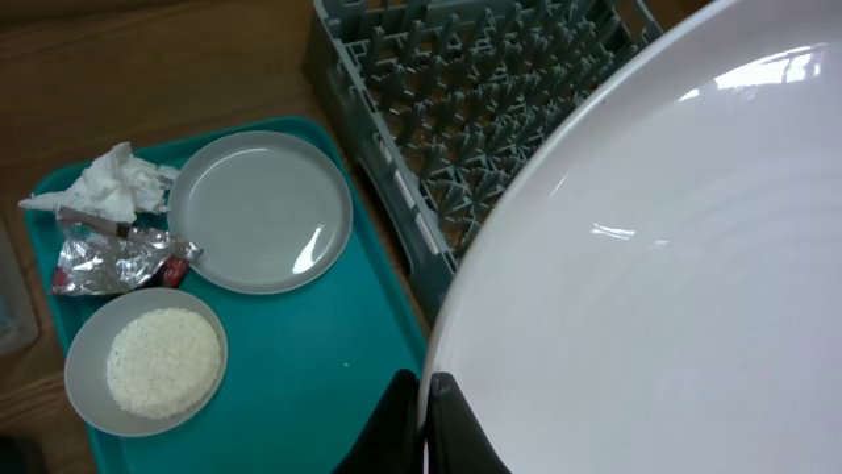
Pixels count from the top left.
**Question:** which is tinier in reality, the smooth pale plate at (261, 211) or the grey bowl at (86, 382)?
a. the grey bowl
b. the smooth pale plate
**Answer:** a

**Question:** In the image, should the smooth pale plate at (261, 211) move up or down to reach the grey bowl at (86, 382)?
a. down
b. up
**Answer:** a

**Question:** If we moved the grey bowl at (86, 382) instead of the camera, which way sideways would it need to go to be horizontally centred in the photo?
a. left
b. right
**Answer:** b

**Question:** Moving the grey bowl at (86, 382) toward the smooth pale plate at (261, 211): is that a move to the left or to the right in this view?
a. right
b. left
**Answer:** a

